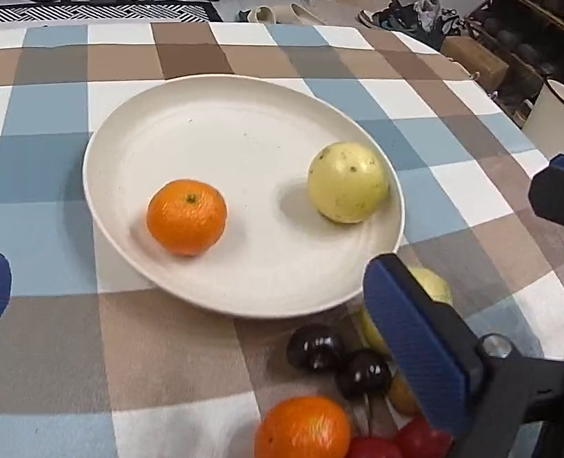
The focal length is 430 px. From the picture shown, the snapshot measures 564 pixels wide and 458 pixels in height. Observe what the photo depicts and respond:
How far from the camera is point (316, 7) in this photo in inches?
69.09

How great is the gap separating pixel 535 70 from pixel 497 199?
1319 millimetres

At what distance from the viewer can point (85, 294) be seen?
20.0cm

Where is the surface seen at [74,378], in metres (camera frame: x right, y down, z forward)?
(-0.090, 0.074, 0.172)

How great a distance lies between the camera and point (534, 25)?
4.456 ft

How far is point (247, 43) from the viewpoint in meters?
0.404

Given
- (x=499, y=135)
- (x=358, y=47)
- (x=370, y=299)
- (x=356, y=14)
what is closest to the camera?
(x=370, y=299)

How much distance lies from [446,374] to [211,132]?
0.829 feet

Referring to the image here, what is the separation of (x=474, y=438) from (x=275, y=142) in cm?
27.0

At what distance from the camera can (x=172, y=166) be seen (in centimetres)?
26.6

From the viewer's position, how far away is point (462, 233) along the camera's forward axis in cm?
30.2

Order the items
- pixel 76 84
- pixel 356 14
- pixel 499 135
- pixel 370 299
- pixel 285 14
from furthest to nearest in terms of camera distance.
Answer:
pixel 356 14 → pixel 285 14 → pixel 499 135 → pixel 76 84 → pixel 370 299

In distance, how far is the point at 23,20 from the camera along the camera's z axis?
1.134m

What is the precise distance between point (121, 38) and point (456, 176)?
336mm

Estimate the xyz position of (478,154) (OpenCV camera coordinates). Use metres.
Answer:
(0.194, -0.060, 0.377)

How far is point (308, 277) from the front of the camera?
0.241m

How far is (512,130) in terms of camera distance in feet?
1.410

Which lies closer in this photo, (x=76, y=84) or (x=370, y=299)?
(x=370, y=299)

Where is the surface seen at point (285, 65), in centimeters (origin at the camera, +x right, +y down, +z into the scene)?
(0.6, -15.7, 39.3)

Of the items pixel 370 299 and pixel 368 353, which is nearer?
pixel 370 299

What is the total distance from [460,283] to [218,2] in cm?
163.2

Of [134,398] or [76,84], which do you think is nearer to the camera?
[134,398]

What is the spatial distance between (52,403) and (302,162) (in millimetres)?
221
